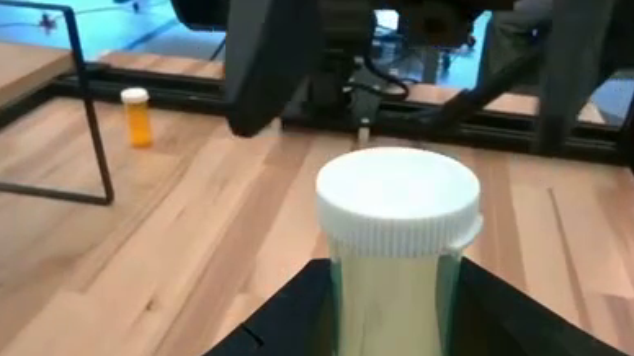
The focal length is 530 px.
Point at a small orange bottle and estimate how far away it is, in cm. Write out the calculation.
Location: (136, 97)
Edge pixels: (134, 88), (139, 145)
Size in the image = √((139 − 134)² + (145 − 88)²) = 57 px
True size ≈ 6.3 cm
Depth = focal length × true size ÷ size in the image = 530 × 6.3 ÷ 57 = 58.6 cm
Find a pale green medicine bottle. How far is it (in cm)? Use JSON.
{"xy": [397, 193], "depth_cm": 8.1}
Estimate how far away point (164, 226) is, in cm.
47.0
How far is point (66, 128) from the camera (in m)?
0.62
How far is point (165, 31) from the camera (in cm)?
344.4
